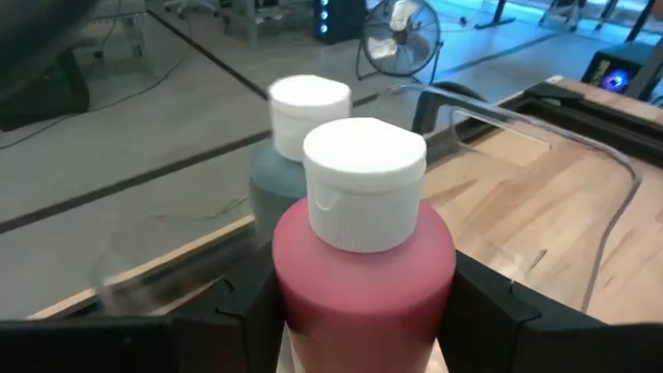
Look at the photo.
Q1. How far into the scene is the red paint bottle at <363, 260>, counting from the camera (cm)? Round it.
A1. approx. 7 cm

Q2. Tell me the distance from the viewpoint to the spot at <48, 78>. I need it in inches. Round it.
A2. approx. 79 in

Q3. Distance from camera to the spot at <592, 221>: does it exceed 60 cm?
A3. no

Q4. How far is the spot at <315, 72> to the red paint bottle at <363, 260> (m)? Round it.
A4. approx. 2.80 m

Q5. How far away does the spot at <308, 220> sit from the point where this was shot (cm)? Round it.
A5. approx. 8 cm

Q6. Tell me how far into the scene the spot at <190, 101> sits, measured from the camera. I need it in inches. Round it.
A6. approx. 91 in

